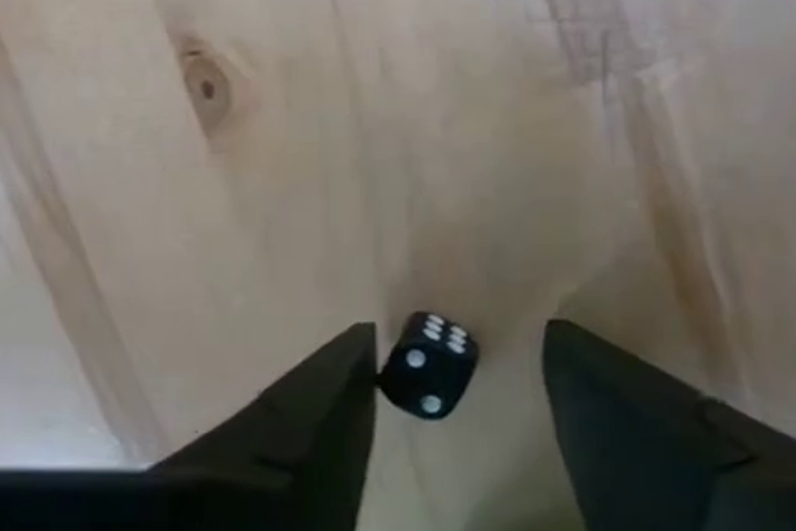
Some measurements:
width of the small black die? 0.5 inches
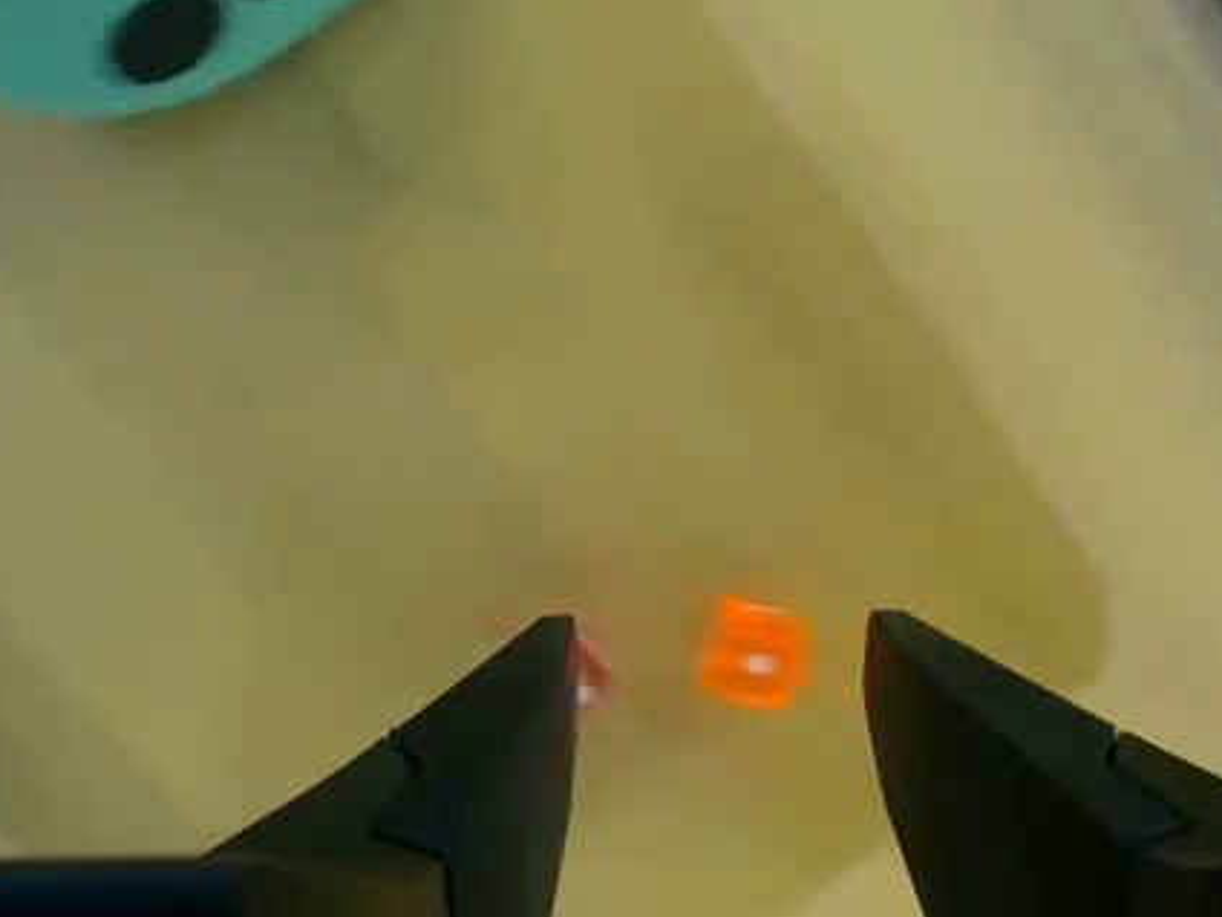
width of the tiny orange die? 0.7 inches
